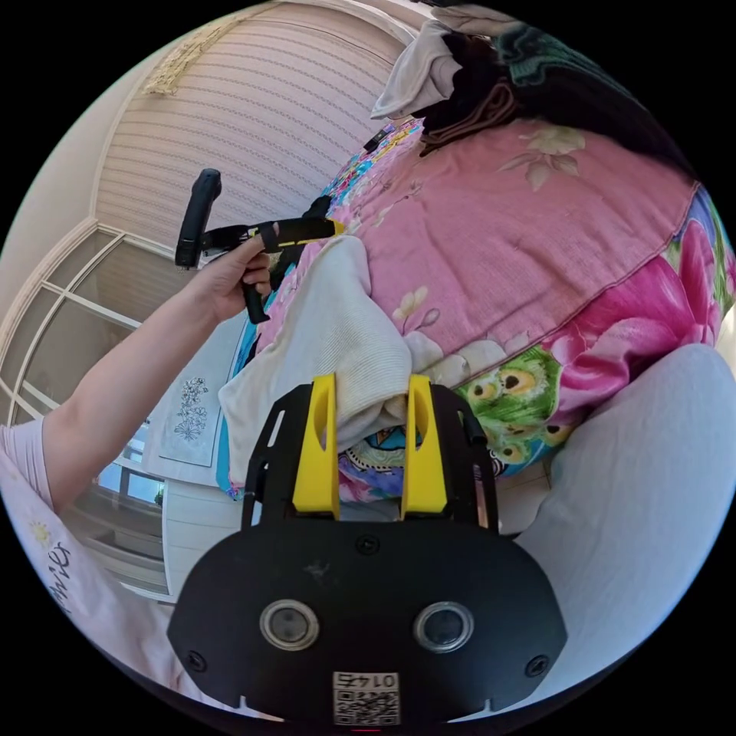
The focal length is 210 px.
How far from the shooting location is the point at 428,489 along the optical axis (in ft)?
0.21

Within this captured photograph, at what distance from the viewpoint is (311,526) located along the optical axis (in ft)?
0.16

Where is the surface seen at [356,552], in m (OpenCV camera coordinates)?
(-0.003, 0.043, 0.042)

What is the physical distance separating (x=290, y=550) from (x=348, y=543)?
1.5 cm

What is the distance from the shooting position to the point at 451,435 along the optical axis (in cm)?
8.1

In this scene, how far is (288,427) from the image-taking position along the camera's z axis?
8.4 cm

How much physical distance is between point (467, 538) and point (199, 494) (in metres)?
1.68

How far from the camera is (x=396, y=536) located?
0.05 m

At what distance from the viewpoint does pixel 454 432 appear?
0.08 meters

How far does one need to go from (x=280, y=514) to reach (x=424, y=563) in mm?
43

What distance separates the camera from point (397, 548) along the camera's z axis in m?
0.04

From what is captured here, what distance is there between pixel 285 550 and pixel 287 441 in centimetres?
4.3

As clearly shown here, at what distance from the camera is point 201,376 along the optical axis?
1212 millimetres

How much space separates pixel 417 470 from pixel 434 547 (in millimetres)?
28

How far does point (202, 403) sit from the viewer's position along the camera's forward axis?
45.98 inches

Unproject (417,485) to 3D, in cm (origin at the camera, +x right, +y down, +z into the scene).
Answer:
(1.6, 3.6, 6.4)

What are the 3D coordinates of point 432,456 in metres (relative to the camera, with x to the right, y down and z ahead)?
(0.023, 0.029, 0.073)

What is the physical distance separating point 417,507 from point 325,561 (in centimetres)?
3.2
